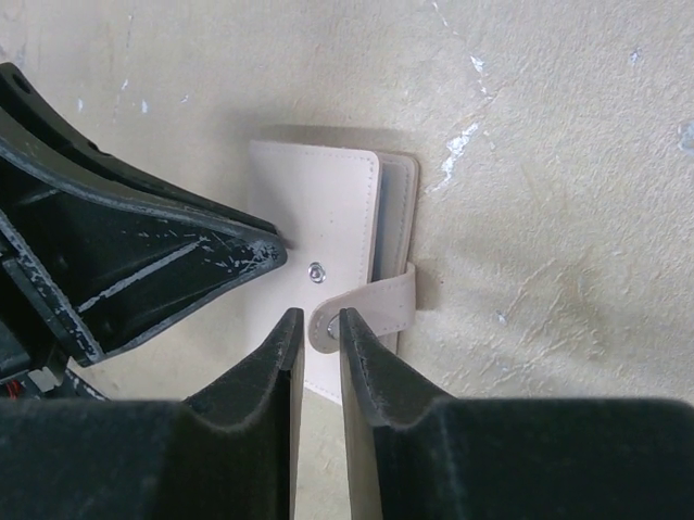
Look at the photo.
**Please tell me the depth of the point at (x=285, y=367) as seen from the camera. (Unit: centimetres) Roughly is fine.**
approx. 9 cm

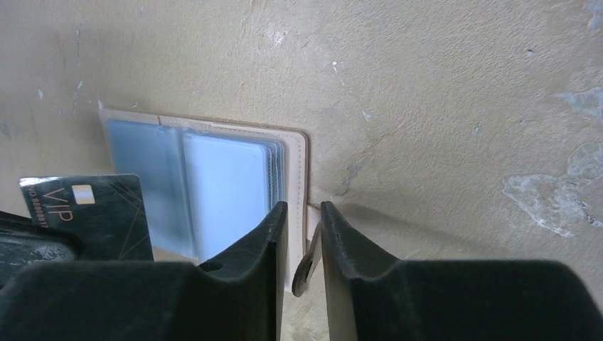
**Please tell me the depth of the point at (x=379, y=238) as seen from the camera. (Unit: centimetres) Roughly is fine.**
approx. 16 cm

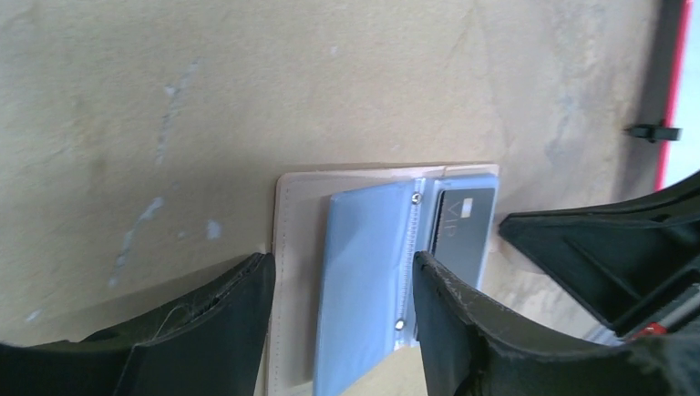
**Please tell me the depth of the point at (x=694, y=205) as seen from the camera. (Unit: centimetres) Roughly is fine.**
approx. 19 cm

